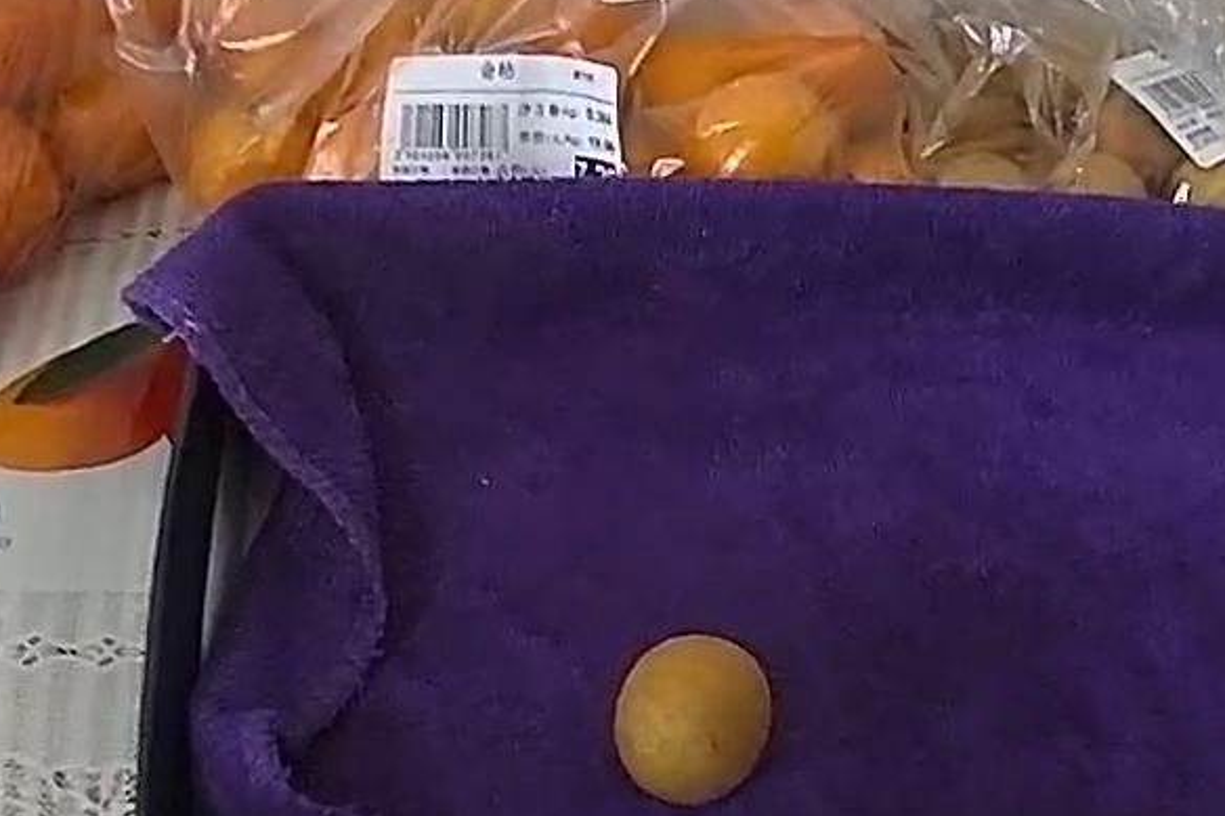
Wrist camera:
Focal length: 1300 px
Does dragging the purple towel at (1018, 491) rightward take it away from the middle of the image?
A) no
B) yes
B)
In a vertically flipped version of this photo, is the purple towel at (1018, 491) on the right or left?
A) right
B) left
A)
